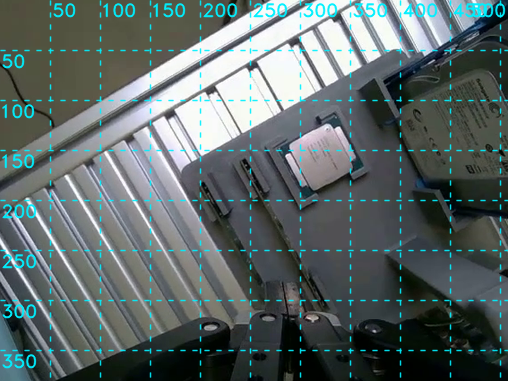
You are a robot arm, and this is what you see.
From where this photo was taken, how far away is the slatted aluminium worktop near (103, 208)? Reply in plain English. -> I'd say 30.0 cm.
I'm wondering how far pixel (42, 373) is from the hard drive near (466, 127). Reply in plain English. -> Best guess: 38.4 cm.
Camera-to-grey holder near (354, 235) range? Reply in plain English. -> Its depth is about 29.2 cm.
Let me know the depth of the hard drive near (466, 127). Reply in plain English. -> 19.9 cm from the camera.
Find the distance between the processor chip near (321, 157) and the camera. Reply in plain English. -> The camera is 27.4 cm from the processor chip near (321, 157).
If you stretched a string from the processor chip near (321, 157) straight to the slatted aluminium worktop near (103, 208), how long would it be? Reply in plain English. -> Around 18.8 cm, point to point.
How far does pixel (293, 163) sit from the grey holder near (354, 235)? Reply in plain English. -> Around 8.0 cm.
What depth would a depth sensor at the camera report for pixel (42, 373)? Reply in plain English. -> I'd say 30.8 cm.
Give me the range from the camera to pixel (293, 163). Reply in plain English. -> Looks like 27.6 cm.
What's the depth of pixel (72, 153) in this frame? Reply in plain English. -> It's 29.8 cm away.
